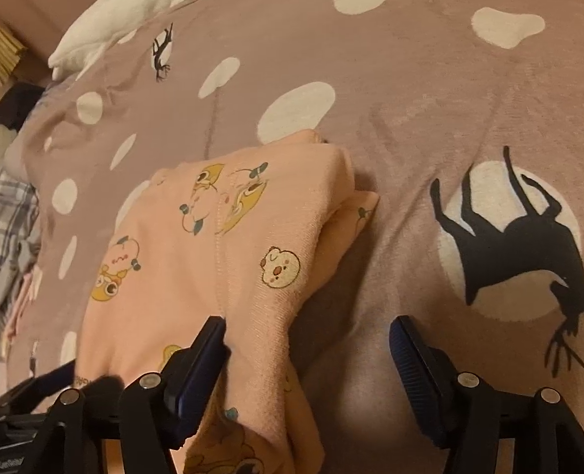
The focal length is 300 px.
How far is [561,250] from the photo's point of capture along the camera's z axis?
86 mm

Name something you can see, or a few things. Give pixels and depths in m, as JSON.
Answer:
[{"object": "garment", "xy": [197, 260], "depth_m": 0.150}]

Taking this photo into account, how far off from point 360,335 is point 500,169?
0.327 feet

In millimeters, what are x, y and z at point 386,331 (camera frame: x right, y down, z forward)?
(38, 38, 113)

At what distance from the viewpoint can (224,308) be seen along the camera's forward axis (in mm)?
119

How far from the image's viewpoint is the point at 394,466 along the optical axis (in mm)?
85

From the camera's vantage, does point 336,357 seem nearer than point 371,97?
Yes

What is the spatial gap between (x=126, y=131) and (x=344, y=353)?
500 mm

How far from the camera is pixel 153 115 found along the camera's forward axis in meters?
0.400

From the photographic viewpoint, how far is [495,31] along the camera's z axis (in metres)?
0.151

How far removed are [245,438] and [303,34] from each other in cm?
35.4

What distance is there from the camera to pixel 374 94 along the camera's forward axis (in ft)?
0.606

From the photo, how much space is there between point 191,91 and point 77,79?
1.238 ft

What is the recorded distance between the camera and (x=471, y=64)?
0.151 m

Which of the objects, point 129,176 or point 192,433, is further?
point 129,176

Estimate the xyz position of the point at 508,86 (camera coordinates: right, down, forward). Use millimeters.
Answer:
(127, -92, 129)

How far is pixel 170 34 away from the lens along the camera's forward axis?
387 millimetres

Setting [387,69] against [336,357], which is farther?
[387,69]
